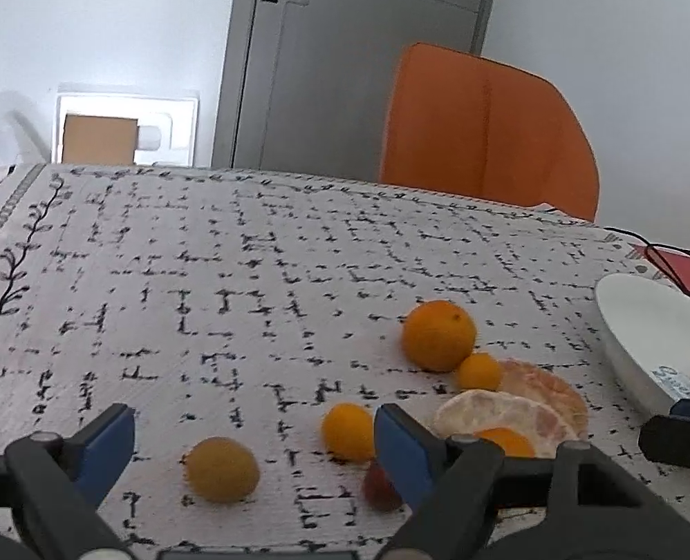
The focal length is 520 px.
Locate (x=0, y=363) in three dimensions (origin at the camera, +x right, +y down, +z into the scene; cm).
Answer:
(-16.1, 4.0, 20.1)

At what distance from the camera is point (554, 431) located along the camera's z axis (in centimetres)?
23.9

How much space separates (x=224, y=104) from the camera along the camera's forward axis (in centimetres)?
156.6

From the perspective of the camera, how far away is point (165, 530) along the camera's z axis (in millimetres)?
163

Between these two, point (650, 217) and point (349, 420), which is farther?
point (650, 217)

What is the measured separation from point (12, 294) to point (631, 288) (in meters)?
0.46

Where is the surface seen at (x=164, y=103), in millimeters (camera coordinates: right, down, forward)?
(-556, -570, 1499)

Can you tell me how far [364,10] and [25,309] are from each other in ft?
5.23

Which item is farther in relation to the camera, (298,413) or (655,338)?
(655,338)

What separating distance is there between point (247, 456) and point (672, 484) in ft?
0.82

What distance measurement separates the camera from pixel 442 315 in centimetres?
27.8

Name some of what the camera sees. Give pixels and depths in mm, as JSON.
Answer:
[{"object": "small yellow fruit", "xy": [222, 469], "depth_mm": 176}]

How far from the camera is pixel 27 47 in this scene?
4.193 ft

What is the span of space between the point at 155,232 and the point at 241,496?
22.3 centimetres

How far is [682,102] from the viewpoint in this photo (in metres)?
0.94

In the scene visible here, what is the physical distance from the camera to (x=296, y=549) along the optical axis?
173mm

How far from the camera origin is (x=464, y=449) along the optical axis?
0.10 m

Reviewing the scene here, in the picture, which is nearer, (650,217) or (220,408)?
(220,408)
